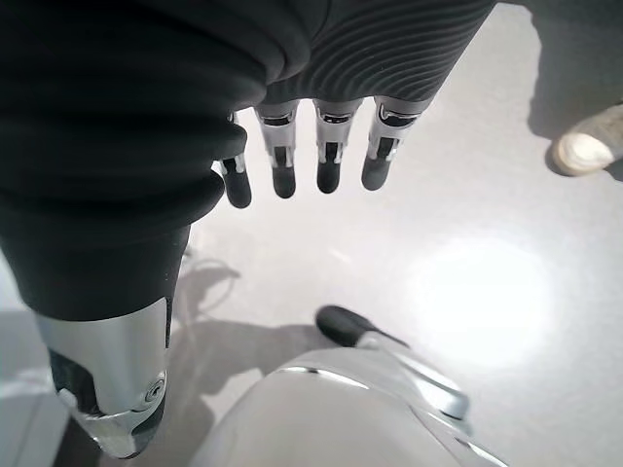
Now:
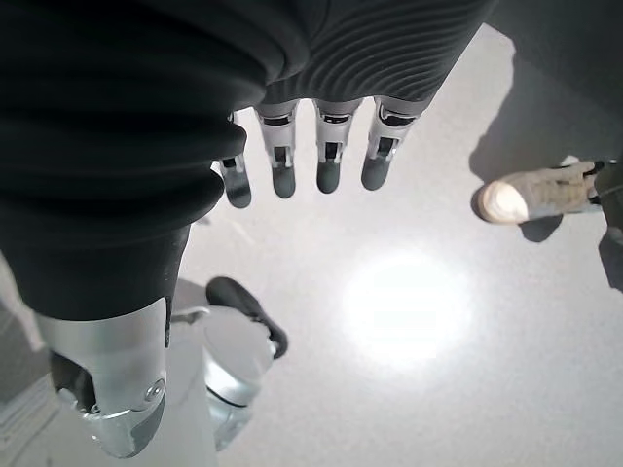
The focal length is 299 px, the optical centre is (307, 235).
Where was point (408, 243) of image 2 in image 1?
[495, 222]
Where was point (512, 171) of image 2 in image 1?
[577, 121]
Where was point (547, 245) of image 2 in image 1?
out of view
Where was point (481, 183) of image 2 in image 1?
[549, 142]
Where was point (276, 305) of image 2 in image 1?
[385, 317]
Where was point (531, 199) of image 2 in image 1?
[610, 140]
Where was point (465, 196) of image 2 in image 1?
[536, 158]
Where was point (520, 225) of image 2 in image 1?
[606, 169]
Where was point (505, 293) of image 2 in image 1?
[618, 241]
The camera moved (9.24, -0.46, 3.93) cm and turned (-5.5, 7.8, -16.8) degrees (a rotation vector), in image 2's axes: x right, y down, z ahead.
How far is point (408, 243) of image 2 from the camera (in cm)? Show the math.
Match in image 1: (495, 222)
Lens distortion: small
Corrected for the turn = (495, 222) rotated by (5.5, -7.8, 16.8) degrees = (443, 241)
Disparity in x = 443 − 408 = 35 px
Pixels from centre = 443 − 307 = 136 px
Depth = (focal length × move right − pixels from centre × move ahead) / disparity = (299 × 9.24 − 136 × 3.93) / 35 = (2762.76 − 534.48) / 35 = 2228.28 / 35 = 63.7 cm
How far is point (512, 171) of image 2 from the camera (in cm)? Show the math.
Match in image 1: (577, 121)
Lens distortion: small
Corrected for the turn = (577, 121) rotated by (5.5, -7.8, 16.8) degrees = (540, 174)
Disparity in x = 540 − 512 = 28 px
Pixels from centre = 540 − 307 = 233 px
Depth = (focal length × move right − pixels from centre × move ahead) / disparity = (299 × 9.24 − 233 × 3.93) / 28 = (2762.76 − 915.69) / 28 = 1847.07 / 28 = 66.0 cm
